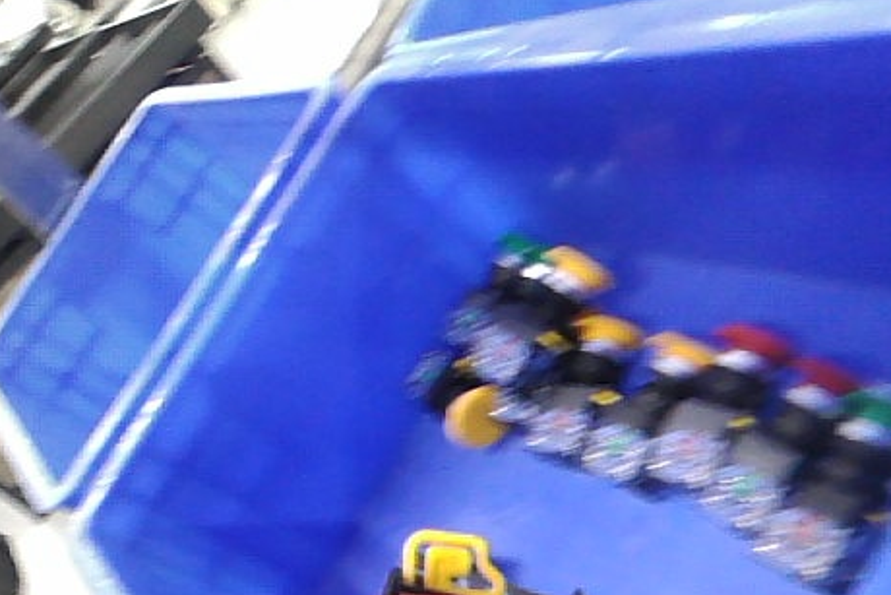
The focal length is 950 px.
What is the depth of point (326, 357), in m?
0.581
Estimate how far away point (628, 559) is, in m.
0.466
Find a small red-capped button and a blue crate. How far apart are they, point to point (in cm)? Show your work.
Small red-capped button: pixel (752, 338), depth ≈ 42.9 cm
Blue crate: pixel (179, 192), depth ≈ 94.9 cm
Gap across the image ≈ 42.6 cm
Depth gap = 94.9 - 42.9 = 52.0 cm
Total distance = sqrt(gap across the image^2 + depth gap^2) = sqrt(42.6^2 + 52.0^2) = 67.2 cm
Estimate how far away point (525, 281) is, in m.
0.570
